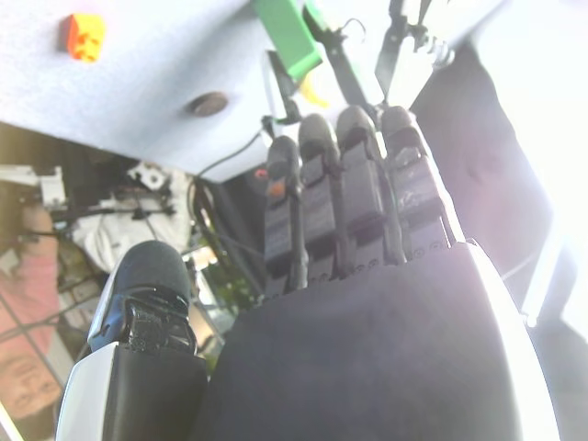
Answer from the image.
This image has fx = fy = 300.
- the surface at (534, 209) depth from viewpoint: 64.4 cm.
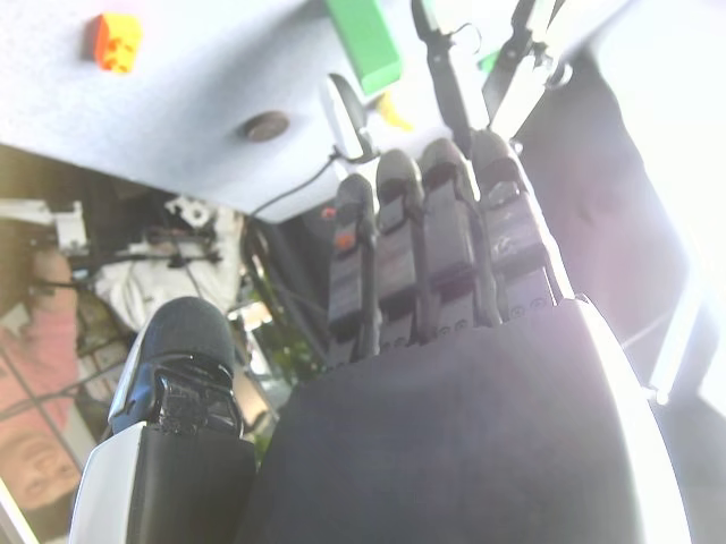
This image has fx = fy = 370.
- the surface at (262, 119) depth from viewpoint: 33.2 cm.
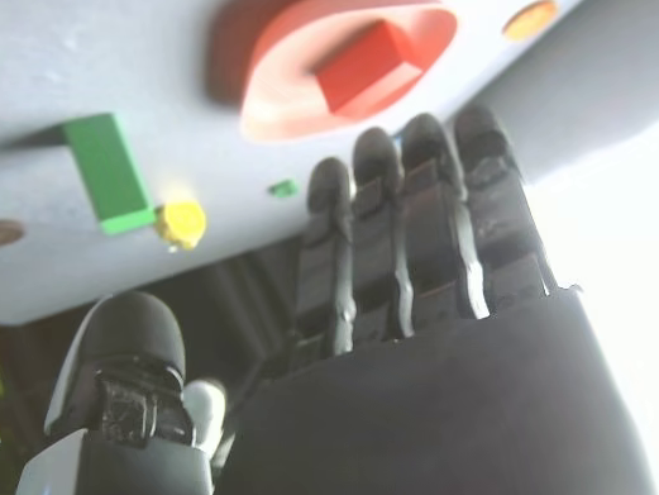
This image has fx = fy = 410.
- the surface at (438, 31) depth from viewpoint: 26.6 cm.
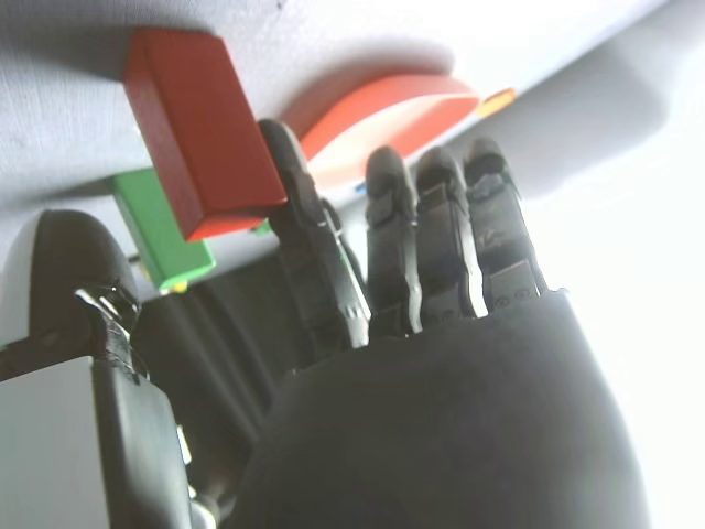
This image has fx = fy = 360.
- the surface at (248, 41) depth from viewpoint: 13.3 cm.
